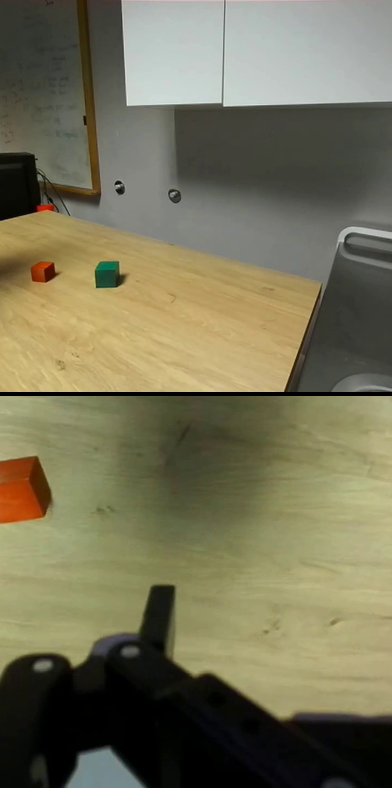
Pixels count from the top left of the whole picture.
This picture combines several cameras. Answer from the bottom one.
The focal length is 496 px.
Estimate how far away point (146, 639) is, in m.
0.12
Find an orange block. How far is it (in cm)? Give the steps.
Pixel: (17, 491)
Opposite edges: (11, 459), (21, 520)
Size in pixels = sqrt((21 - 11)^2 + (520 - 459)^2) = 62 px
Actual size: about 5.1 cm
Depth = focal length * actual size / size in pixels = 496 * 5.1 / 62 = 40.8 cm
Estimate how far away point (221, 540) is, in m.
0.49
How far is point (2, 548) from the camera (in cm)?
47.2
